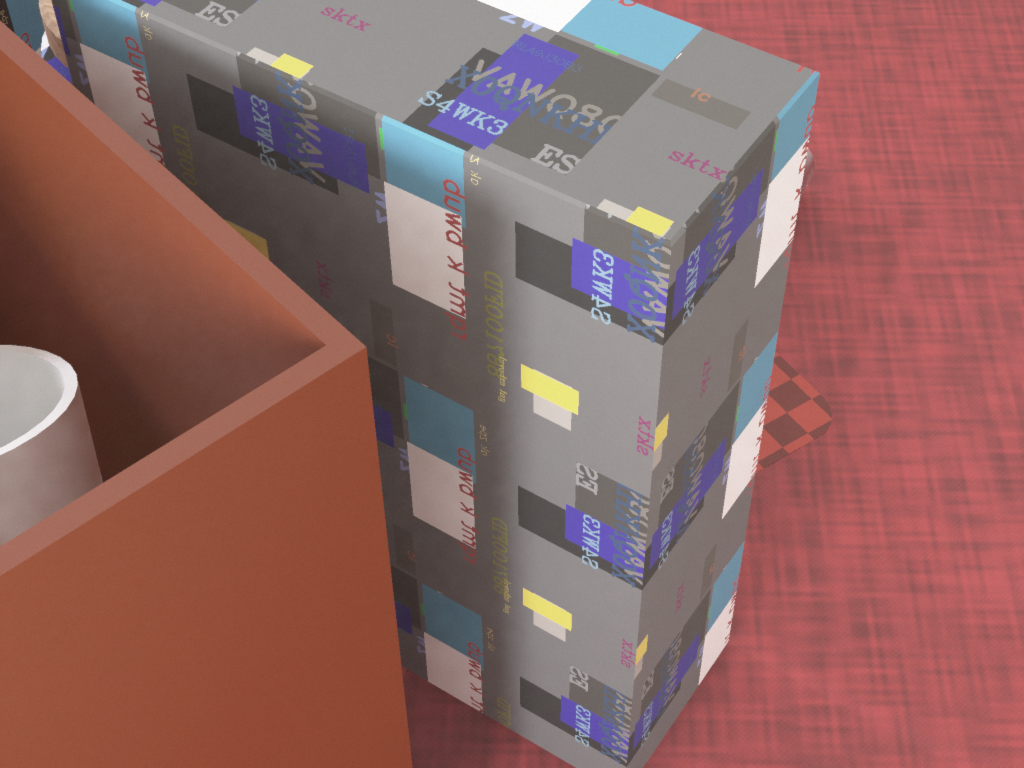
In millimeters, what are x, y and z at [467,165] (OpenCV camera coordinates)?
(-9, -44, 338)

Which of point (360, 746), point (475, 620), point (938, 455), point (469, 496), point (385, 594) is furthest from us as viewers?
point (938, 455)

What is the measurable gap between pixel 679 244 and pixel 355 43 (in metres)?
0.088

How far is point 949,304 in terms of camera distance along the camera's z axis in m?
0.612

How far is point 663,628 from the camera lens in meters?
0.440

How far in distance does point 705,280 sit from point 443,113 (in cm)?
6.3

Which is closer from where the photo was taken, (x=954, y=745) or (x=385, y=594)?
(x=385, y=594)

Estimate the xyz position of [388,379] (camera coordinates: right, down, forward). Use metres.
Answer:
(-0.030, -0.001, 0.409)

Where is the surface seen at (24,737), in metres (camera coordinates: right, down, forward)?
(-0.087, 0.063, 0.300)

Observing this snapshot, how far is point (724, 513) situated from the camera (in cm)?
44.4

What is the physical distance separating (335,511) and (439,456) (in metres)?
0.094

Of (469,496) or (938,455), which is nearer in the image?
(469,496)

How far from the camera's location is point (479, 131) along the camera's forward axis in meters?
0.341

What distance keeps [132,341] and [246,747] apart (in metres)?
0.101

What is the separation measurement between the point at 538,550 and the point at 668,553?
33mm

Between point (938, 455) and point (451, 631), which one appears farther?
point (938, 455)

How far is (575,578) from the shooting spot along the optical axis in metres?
0.420

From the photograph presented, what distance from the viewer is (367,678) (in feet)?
1.232

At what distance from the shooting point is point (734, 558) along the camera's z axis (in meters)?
0.477

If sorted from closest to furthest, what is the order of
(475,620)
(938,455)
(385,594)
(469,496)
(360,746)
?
(385,594) → (360,746) → (469,496) → (475,620) → (938,455)

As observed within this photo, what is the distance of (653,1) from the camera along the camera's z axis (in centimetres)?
73.3

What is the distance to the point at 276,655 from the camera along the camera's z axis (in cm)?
34.3

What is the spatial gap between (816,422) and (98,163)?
0.988ft
